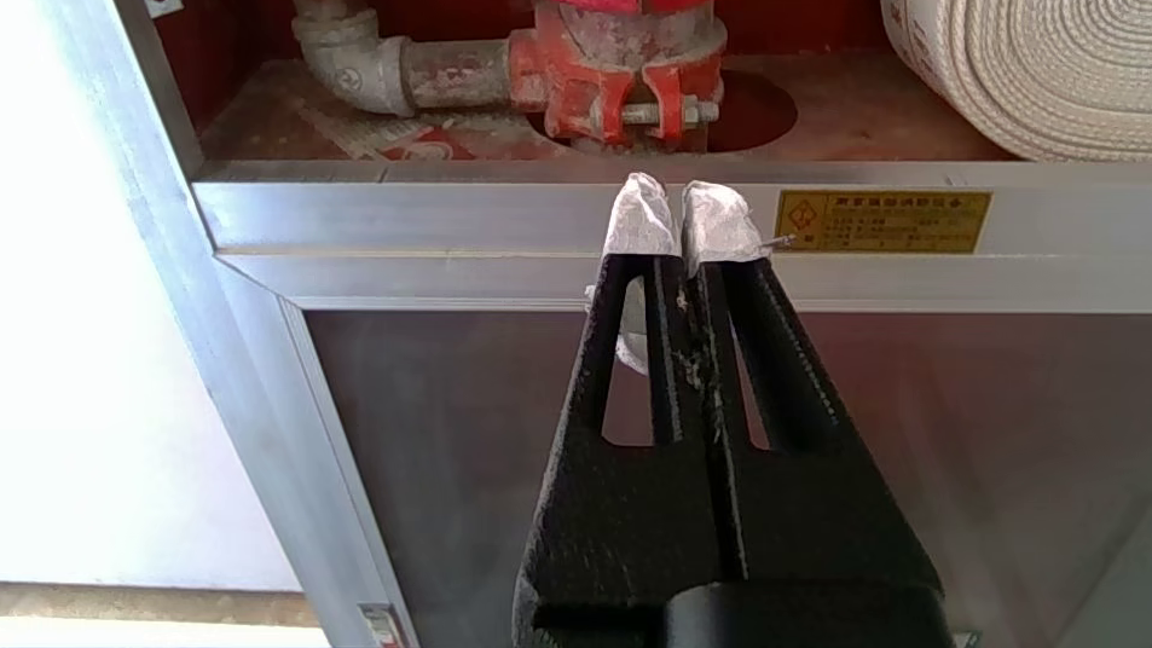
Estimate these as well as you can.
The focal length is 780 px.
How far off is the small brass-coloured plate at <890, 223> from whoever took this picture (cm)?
35
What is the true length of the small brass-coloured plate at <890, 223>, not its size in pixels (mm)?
93
